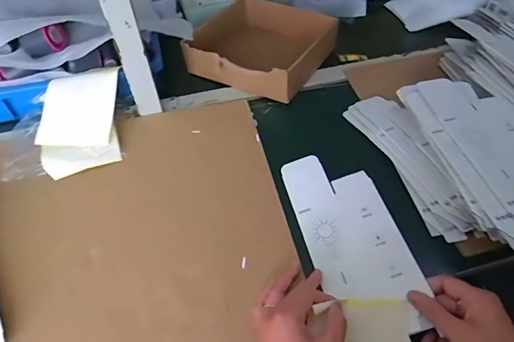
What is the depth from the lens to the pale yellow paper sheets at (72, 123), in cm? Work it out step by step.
Opposite edges: (77, 74), (77, 172)
True size across the view ≈ 16.7 cm
Size in the image = 172 - 74 = 98 px
Focal length ≈ 370 px
Distance = focal length * true size / size in the image = 370 * 16.7 / 98 = 63.1 cm
